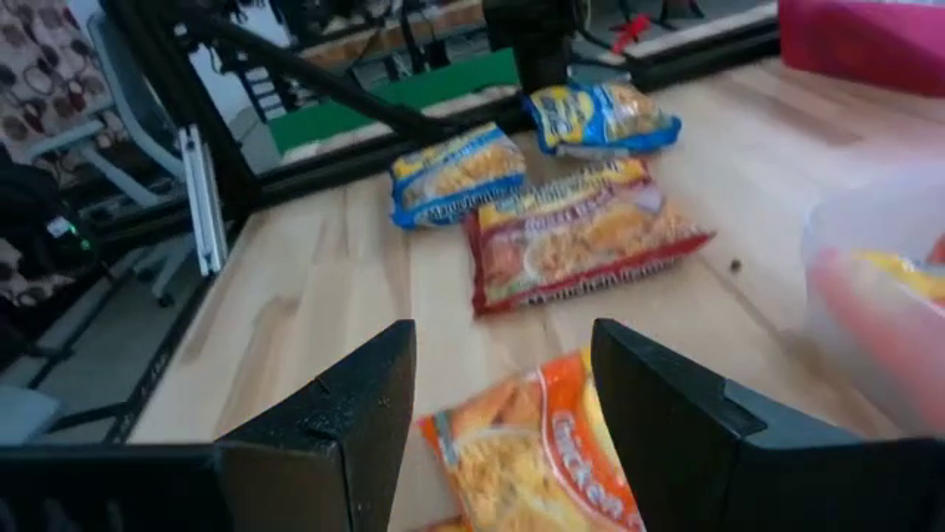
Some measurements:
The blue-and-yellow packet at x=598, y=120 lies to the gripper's right.
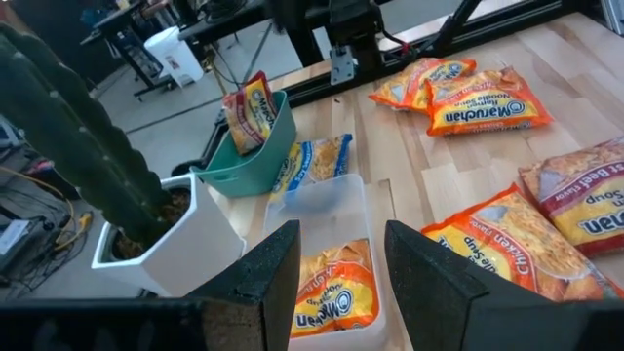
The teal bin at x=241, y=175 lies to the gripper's left.
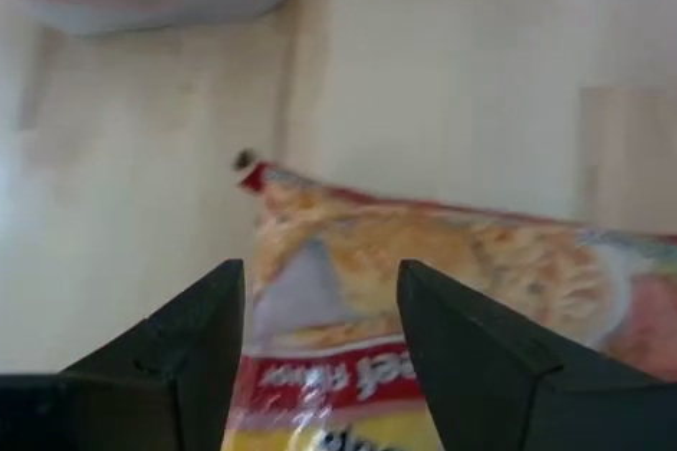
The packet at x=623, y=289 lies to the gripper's right.
